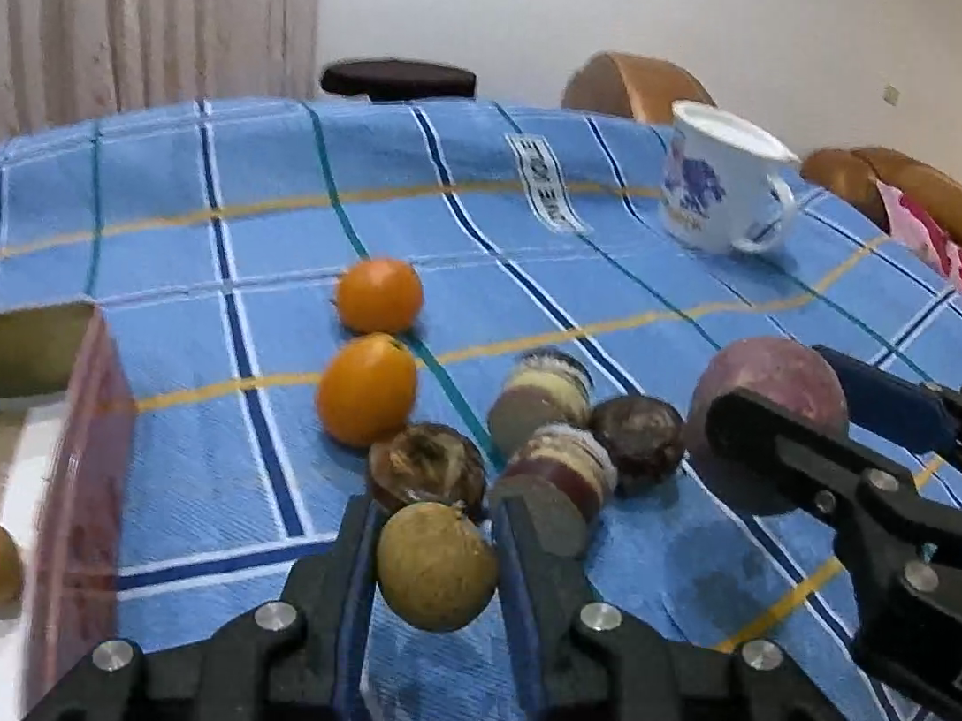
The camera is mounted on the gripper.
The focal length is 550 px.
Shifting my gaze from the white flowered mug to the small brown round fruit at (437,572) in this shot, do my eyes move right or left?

Left

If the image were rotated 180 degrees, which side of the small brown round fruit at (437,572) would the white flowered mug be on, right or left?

Left

